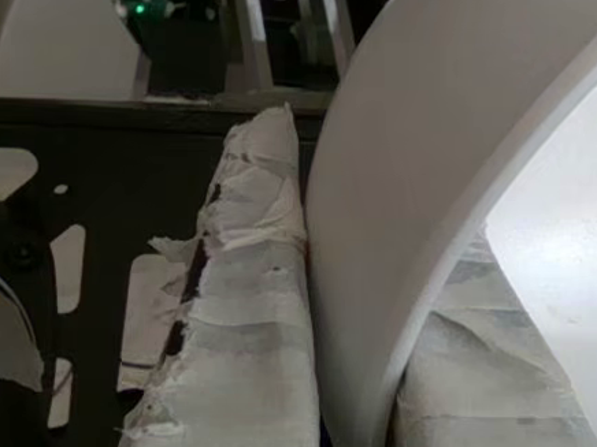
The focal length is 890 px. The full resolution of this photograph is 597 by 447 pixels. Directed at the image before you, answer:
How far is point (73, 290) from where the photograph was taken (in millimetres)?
295

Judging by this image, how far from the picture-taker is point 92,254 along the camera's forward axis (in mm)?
284

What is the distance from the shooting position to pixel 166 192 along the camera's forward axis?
0.939 feet

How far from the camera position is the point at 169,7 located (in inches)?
41.46

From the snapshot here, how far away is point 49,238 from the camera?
27.8cm

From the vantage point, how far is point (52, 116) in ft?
0.88

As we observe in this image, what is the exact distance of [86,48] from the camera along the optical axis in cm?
90.1
